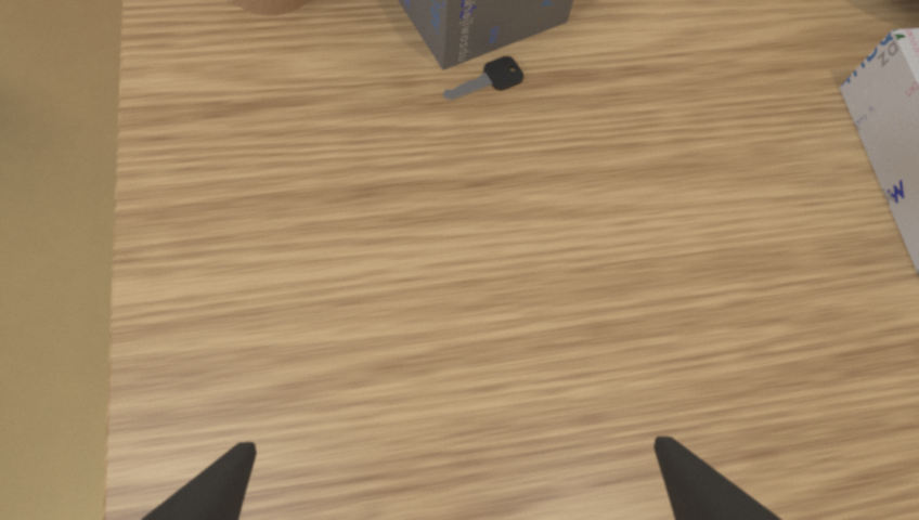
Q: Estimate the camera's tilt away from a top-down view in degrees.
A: 24
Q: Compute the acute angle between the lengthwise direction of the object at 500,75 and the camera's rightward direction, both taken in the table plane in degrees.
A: 28
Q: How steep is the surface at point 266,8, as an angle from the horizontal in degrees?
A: 85
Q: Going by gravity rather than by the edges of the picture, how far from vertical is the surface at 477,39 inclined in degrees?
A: 0
